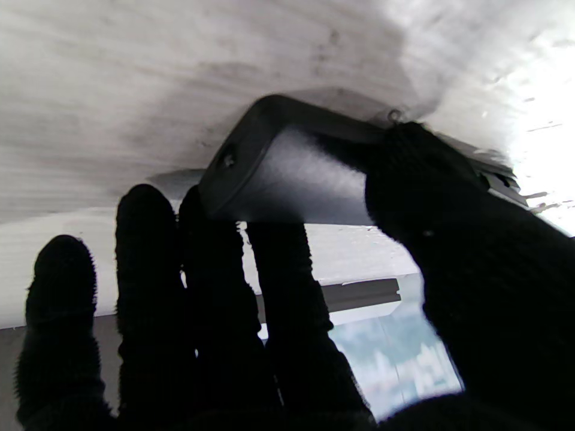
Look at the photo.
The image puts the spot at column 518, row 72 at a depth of eight centimetres.
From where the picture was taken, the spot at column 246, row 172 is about eight centimetres away.
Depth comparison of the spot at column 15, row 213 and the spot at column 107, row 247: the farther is the spot at column 107, row 247.
